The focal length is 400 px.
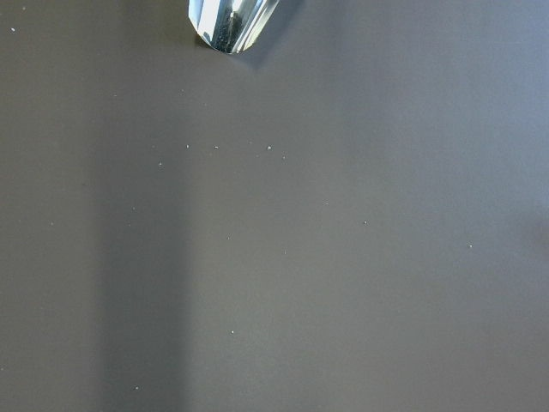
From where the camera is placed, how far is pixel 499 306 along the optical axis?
0.40 meters

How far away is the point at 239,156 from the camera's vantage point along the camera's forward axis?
1.297ft

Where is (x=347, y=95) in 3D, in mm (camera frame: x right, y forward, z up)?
(72, 394, 108)

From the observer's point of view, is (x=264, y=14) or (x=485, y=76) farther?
(x=485, y=76)

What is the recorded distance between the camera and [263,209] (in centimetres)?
39.7

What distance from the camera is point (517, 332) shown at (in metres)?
0.40

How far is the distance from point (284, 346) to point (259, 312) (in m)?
0.04

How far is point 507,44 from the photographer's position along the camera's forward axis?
1.291ft

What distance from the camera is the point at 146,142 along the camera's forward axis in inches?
15.51

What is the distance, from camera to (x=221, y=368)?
15.86 inches

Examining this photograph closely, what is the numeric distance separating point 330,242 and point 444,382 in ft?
0.61

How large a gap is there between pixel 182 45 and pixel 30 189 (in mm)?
208

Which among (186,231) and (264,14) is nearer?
(264,14)

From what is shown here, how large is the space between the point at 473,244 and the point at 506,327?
0.304 feet

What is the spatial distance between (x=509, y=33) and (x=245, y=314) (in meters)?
0.39

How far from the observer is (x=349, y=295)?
40.1 cm

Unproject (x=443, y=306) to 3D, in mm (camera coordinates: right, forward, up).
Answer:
(171, 403, -104)

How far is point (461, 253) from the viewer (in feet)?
1.31

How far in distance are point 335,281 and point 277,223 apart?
8.3 centimetres

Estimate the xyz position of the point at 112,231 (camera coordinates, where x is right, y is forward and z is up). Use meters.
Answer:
(-0.163, 0.397, -0.027)
